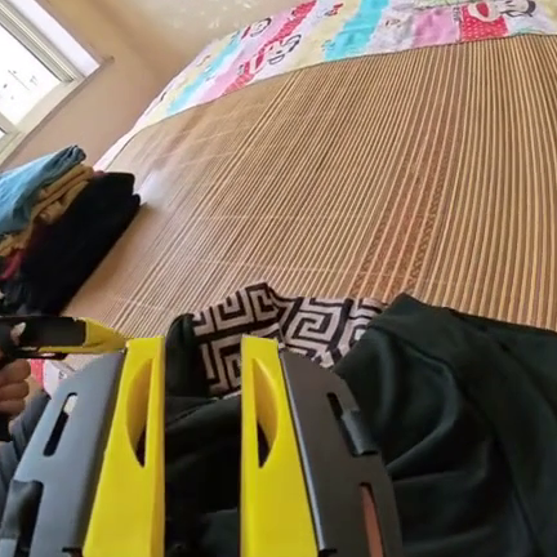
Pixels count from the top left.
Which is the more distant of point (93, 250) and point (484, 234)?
point (93, 250)
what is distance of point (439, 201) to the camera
Maybe 428 mm.
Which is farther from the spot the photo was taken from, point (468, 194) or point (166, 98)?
I think point (166, 98).
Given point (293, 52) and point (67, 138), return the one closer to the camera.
Point (293, 52) is nearer the lens.
